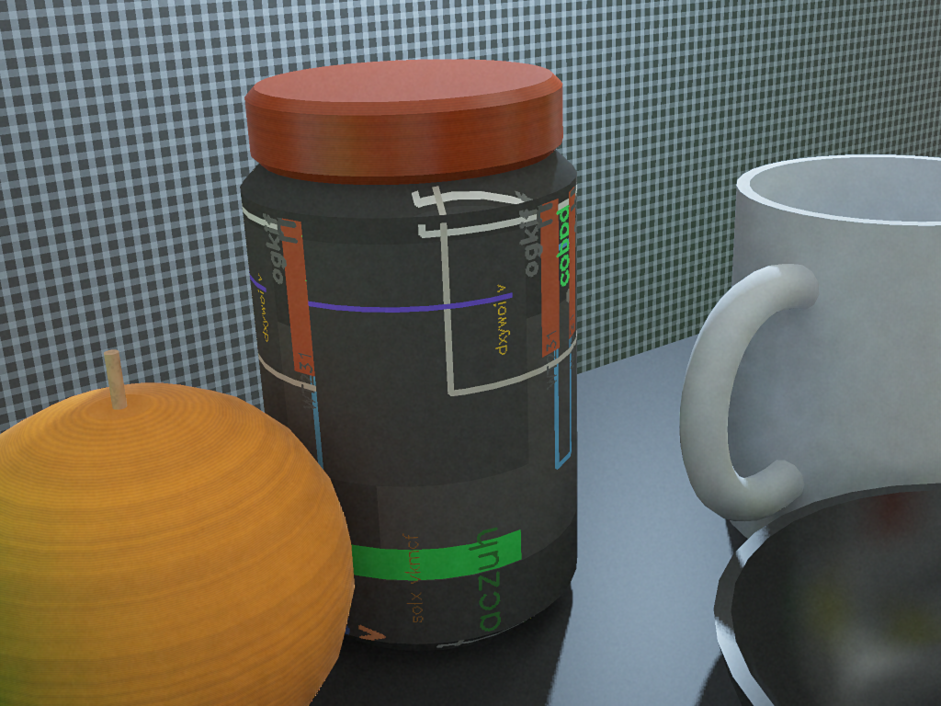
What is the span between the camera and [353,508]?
9.14 inches

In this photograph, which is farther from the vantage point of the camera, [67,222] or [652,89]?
[652,89]

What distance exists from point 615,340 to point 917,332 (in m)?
0.593

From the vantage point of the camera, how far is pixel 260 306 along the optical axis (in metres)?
0.233

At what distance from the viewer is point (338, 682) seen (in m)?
0.240

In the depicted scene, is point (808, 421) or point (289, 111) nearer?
point (289, 111)

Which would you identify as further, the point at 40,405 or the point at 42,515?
the point at 40,405

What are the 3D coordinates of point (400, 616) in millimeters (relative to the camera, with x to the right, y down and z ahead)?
(-15, 55, 239)

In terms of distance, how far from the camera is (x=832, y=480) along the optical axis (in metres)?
0.263

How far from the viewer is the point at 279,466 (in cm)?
20.0

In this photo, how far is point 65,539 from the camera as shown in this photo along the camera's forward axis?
179 millimetres

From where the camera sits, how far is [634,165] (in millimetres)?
801

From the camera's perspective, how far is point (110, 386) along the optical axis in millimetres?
198

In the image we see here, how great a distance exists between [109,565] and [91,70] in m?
0.442

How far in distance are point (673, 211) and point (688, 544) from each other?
579mm

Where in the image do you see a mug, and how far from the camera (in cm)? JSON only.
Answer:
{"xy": [831, 345], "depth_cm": 25.3}

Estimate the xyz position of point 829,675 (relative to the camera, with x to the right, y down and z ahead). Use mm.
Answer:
(69, 62, 223)

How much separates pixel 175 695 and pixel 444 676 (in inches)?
2.90
